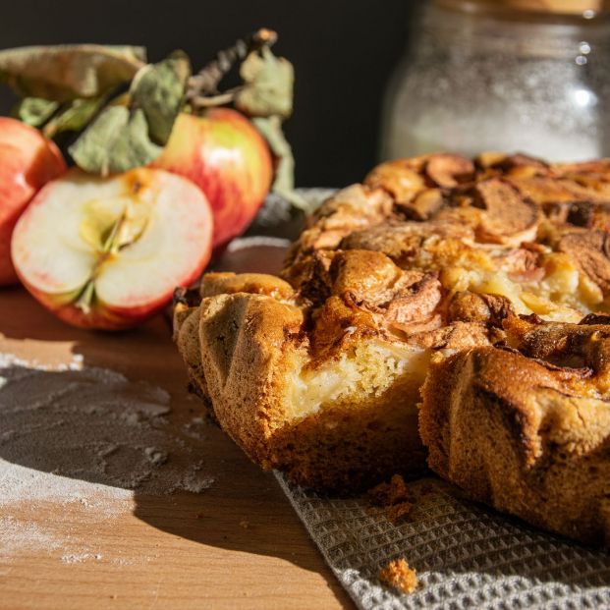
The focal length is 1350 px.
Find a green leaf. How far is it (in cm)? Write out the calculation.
Location: (282, 160)
Edges: (266, 117), (305, 211)
Apparent size = √((305 − 266)² + (211 − 117)²) = 102 px
True size ≈ 4.3 cm
Depth = focal length × true size ÷ apparent size = 1350 × 4.3 ÷ 102 = 56.9 cm
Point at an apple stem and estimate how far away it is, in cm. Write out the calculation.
Location: (221, 67)
Edges: (189, 103), (266, 28)
Apparent size = √((266 − 189)² + (103 − 28)²) = 107 px
True size ≈ 4.3 cm
Depth = focal length × true size ÷ apparent size = 1350 × 4.3 ÷ 107 = 54.3 cm
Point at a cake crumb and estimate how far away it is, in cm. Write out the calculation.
Location: (392, 497)
Edges: (378, 484), (409, 512)
Apparent size = √((409 − 378)² + (512 − 484)²) = 42 px
True size ≈ 1.2 cm
Depth = focal length × true size ÷ apparent size = 1350 × 1.2 ÷ 42 = 38.6 cm
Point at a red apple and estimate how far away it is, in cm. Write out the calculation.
Location: (112, 245)
Edges: (16, 268), (210, 221)
Apparent size = √((210 − 16)² + (268 − 221)²) = 200 px
True size ≈ 7.3 cm
Depth = focal length × true size ÷ apparent size = 1350 × 7.3 ÷ 200 = 49.3 cm
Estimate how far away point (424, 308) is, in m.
0.40
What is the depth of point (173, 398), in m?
0.46
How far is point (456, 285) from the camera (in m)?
0.41
